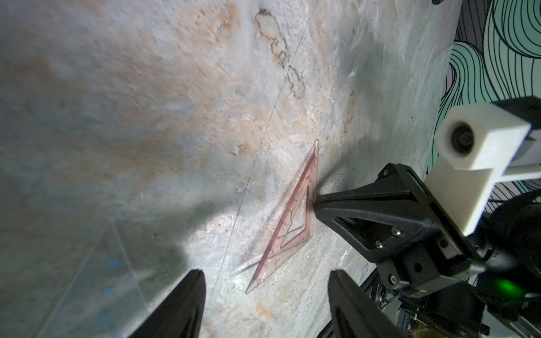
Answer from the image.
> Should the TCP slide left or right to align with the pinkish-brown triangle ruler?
right
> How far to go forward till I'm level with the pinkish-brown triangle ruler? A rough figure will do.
2 inches
